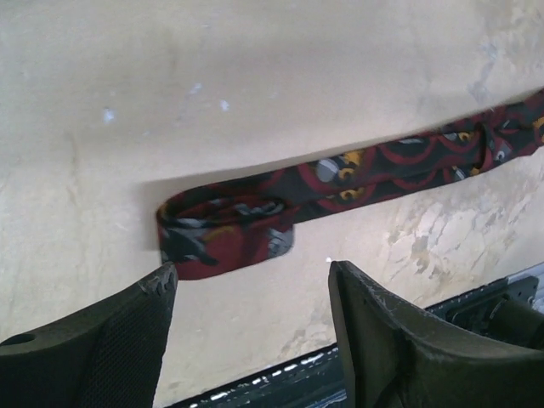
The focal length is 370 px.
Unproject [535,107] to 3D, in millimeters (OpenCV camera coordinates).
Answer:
(302, -110, 409)

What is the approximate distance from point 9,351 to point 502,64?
0.448 meters

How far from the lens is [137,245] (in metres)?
0.239

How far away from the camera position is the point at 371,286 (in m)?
0.113

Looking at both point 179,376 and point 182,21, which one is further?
point 179,376

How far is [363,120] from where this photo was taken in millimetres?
299

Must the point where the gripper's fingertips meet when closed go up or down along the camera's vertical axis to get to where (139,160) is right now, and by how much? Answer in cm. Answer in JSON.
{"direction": "up", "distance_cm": 5.3}

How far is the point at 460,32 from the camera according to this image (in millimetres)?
325

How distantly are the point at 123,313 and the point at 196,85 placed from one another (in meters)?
0.169

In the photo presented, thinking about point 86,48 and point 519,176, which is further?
point 519,176

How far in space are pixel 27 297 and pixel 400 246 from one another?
31.8cm

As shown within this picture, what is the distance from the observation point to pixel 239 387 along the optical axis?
1.042 feet

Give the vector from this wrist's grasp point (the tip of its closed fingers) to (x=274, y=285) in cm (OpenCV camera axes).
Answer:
(0.7, 4.1, 15.7)

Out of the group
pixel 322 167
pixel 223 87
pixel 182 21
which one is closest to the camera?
pixel 182 21

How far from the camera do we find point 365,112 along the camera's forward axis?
11.74 inches

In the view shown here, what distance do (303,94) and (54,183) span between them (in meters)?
0.171

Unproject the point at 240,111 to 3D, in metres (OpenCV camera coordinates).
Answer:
(-0.021, -0.062, 0.247)

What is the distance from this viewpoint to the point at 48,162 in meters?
0.202

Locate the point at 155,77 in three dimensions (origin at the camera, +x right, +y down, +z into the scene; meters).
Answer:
(-0.068, -0.074, 0.216)

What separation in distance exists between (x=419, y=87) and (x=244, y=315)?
248 millimetres

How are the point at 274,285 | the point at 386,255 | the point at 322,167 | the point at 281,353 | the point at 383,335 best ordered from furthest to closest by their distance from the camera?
the point at 386,255, the point at 281,353, the point at 274,285, the point at 322,167, the point at 383,335

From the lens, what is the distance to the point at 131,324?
99 millimetres

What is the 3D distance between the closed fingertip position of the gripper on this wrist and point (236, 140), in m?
0.126

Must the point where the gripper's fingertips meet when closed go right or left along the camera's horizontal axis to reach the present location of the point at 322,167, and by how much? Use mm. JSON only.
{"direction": "right", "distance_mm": 43}

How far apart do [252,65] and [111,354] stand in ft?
0.662

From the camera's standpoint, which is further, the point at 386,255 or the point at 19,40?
the point at 386,255

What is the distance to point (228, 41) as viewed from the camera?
0.753 ft
